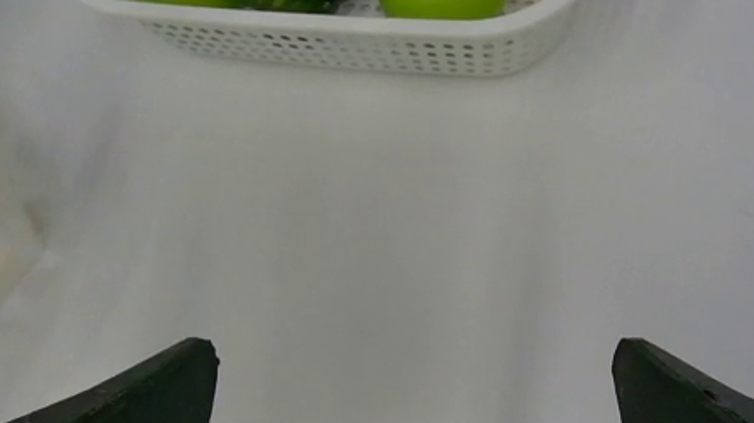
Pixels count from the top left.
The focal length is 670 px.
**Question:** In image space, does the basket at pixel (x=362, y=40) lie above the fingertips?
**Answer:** Yes.

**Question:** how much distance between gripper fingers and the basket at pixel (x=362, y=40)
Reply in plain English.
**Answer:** I'd put it at 11.4 inches.

